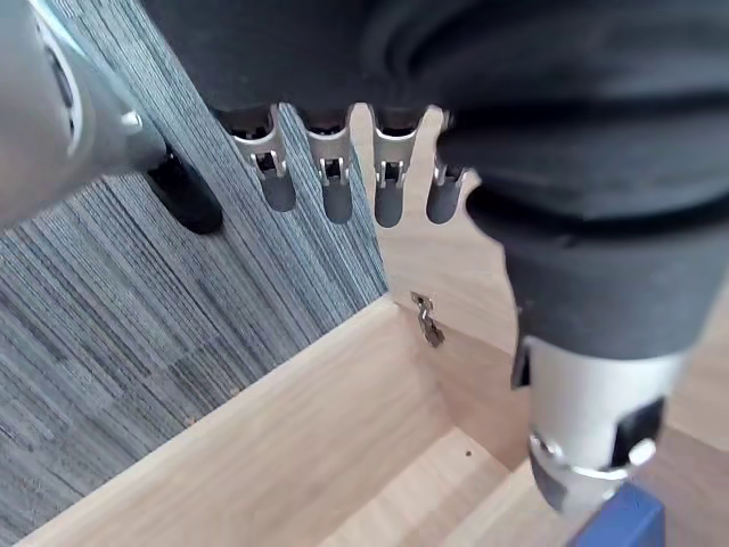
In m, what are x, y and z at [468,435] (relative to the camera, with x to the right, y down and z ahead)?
(0.191, 0.307, 0.694)

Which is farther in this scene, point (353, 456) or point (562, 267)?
point (353, 456)

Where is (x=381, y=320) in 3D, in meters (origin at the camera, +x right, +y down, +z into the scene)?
(0.013, 0.069, 0.634)

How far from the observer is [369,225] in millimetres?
654

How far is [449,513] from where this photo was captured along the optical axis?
23.81 inches

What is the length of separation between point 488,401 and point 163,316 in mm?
519

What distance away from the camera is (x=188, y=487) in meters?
0.545

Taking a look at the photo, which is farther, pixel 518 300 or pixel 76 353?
pixel 76 353

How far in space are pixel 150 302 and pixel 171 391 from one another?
0.151 m

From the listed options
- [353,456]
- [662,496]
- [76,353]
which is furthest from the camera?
[353,456]

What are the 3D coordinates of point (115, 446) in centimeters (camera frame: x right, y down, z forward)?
(-40.4, 25.5, 53.9)

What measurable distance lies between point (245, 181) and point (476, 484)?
0.657 m

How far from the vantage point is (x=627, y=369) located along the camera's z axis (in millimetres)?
48

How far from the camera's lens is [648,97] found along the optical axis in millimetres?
36

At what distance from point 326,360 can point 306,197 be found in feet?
0.932

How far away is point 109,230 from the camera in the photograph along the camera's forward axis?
48.3 cm

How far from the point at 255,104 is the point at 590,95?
0.057m

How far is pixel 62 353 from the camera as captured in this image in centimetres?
48.5

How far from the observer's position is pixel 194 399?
578 mm

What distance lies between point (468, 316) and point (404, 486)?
0.425 meters

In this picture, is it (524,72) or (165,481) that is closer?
(524,72)

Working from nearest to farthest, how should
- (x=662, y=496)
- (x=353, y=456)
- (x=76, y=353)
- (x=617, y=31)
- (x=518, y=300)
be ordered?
(x=617, y=31), (x=518, y=300), (x=662, y=496), (x=76, y=353), (x=353, y=456)

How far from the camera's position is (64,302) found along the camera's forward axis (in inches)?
18.70
